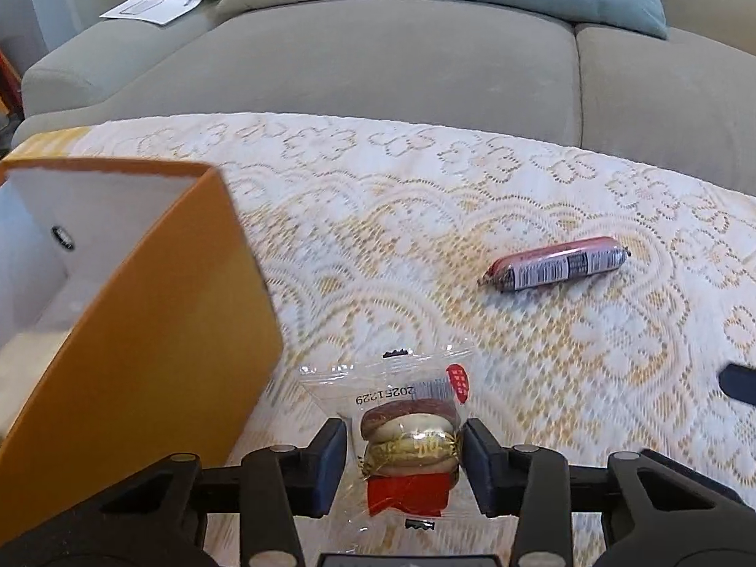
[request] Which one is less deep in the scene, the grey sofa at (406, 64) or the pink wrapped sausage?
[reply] pink wrapped sausage
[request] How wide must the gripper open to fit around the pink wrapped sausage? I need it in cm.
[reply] 2.1
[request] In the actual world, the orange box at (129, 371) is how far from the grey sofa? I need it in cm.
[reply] 47.7
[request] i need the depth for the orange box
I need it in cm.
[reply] 12.9
